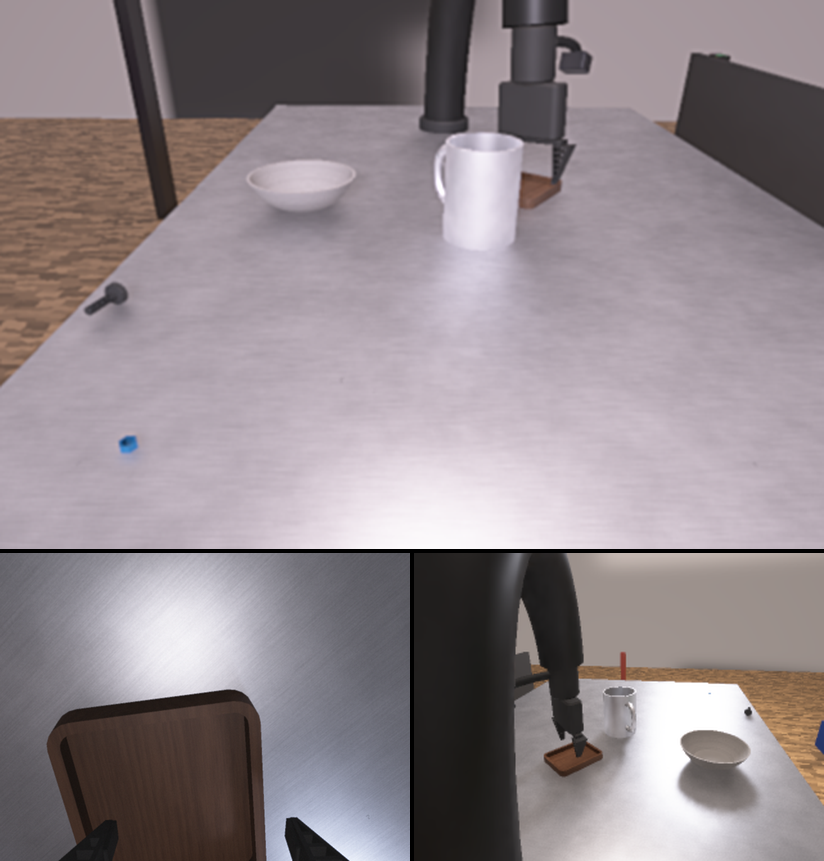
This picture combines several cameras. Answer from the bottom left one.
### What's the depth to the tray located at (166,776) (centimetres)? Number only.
15.6

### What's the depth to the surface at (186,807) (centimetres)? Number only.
16.3

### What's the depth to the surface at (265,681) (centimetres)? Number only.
14.7

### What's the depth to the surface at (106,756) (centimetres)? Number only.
14.9

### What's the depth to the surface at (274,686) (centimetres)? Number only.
14.8

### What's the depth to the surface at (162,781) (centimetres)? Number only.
15.7

